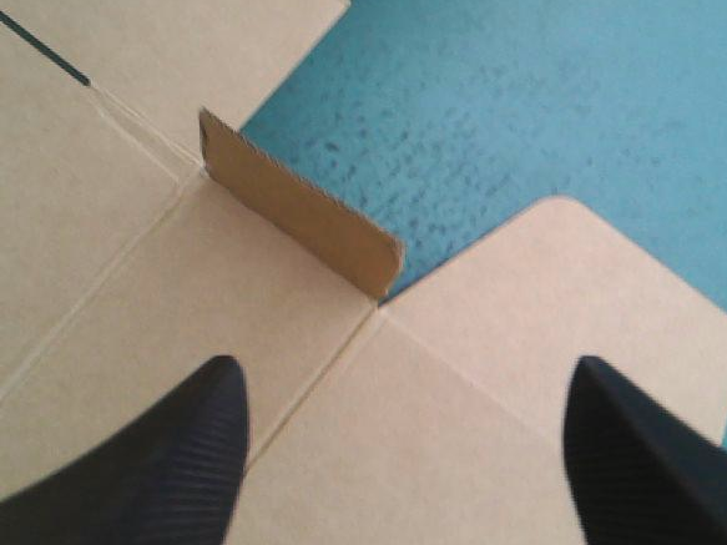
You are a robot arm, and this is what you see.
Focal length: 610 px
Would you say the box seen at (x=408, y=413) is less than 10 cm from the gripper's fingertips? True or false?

False.

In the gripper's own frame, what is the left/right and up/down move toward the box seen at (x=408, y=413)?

Right: 0.3 cm, down: 10.0 cm.

